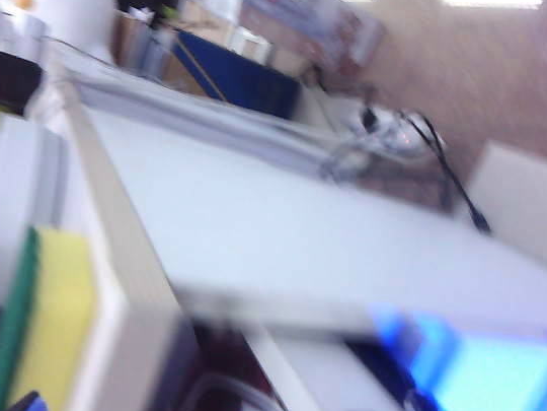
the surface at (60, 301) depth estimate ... 7.9 inches
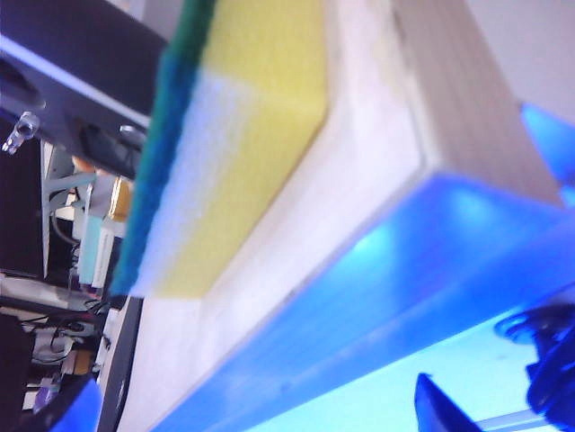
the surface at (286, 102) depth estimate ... 2.9 inches
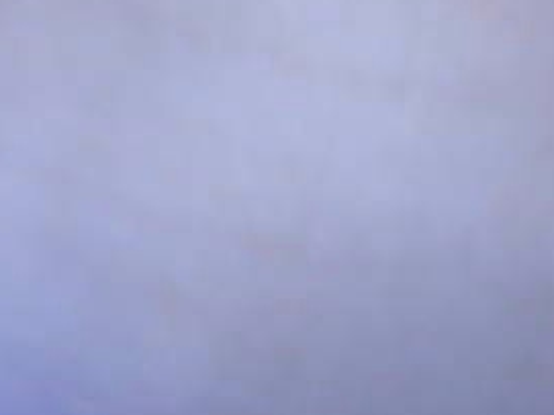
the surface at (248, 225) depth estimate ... 2.0 inches
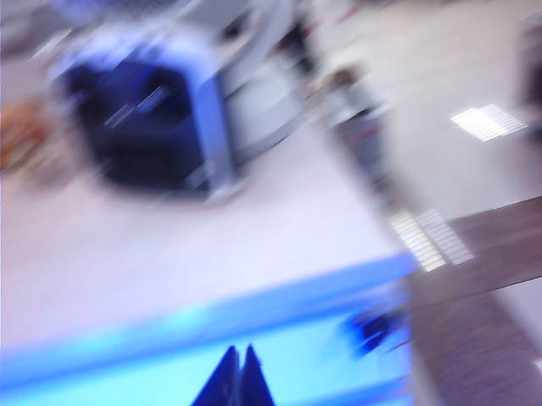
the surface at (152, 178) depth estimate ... 14.3 inches
